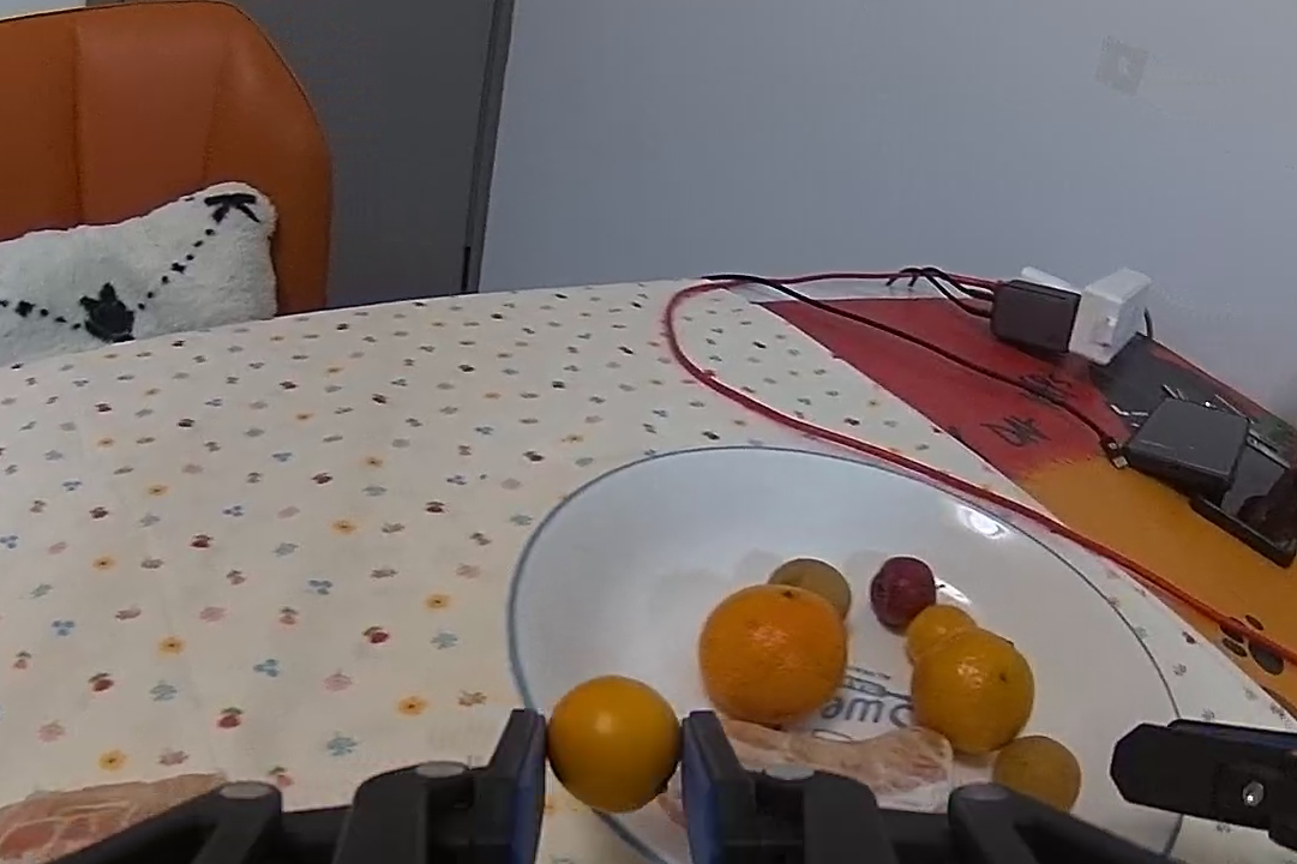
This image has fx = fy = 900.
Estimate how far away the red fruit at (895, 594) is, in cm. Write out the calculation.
Real size ≈ 2.6 cm
Edges: (874, 614), (928, 565)
Apparent size = √((928 - 874)² + (614 - 565)²) = 73 px
Distance from the camera = focal length × real size / apparent size = 900 × 2.6 / 73 = 32.1 cm
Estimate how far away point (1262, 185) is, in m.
0.65
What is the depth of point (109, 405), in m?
0.36
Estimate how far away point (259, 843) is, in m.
0.09
